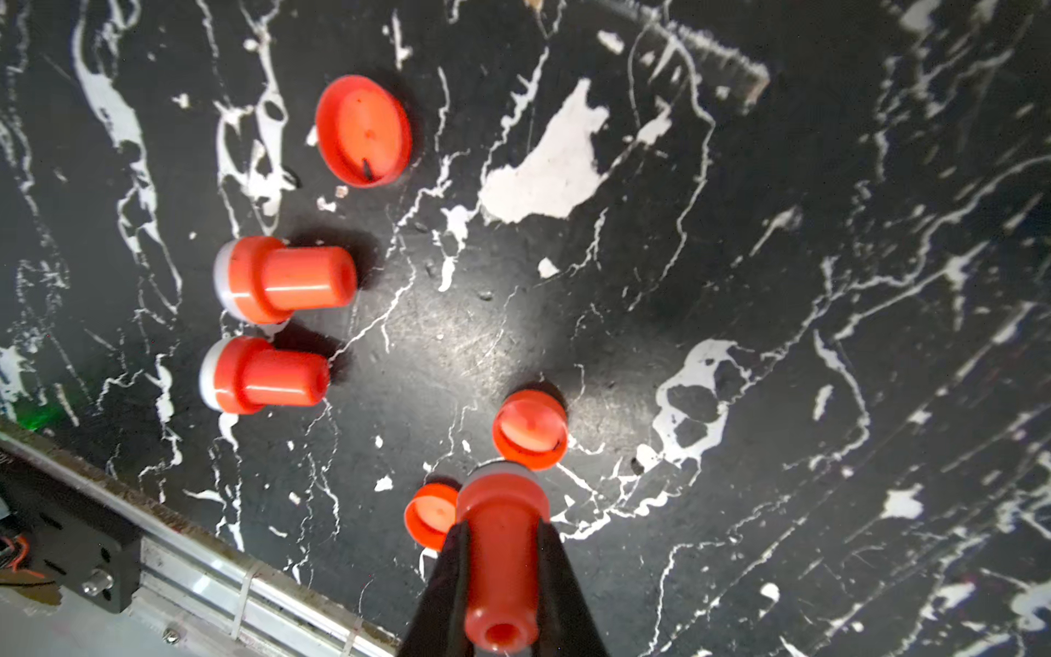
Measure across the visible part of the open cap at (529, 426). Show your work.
Physical span ~ 2.7 cm
Edge pixels: (498, 411), (567, 446)
Span in the image = sqrt((567 - 498)**2 + (446 - 411)**2) = 77 px
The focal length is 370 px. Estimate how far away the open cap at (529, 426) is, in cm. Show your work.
Distance = focal length * physical span / span in the image = 370 * 2.7 / 77 = 13.0 cm
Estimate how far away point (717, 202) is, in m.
0.100
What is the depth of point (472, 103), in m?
0.103
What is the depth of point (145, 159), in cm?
12.9
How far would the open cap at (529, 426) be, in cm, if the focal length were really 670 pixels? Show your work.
Distance = focal length * physical span / span in the image = 670 * 2.7 / 77 = 23.5 cm
